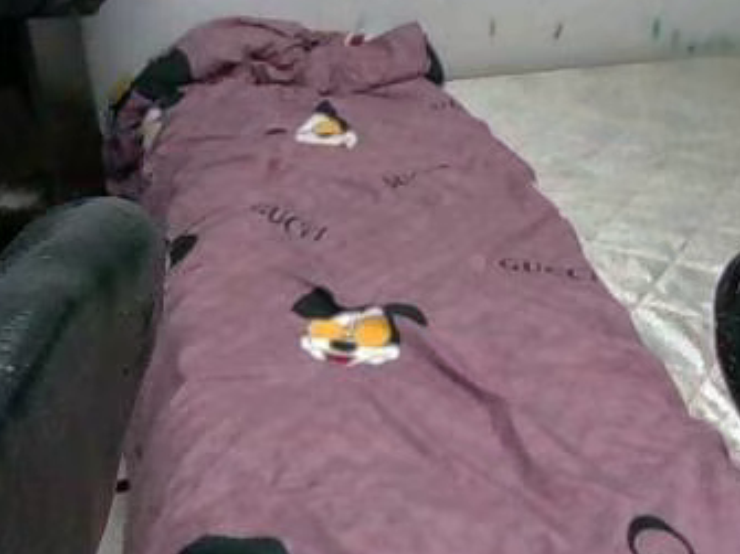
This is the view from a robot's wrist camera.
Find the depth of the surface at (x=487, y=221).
Around 35.6 in
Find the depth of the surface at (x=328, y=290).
Around 32.0 in
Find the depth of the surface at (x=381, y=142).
Around 41.7 in
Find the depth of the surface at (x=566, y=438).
Around 24.5 in
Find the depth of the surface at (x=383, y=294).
Around 31.4 in
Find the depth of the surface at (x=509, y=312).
Around 30.2 in
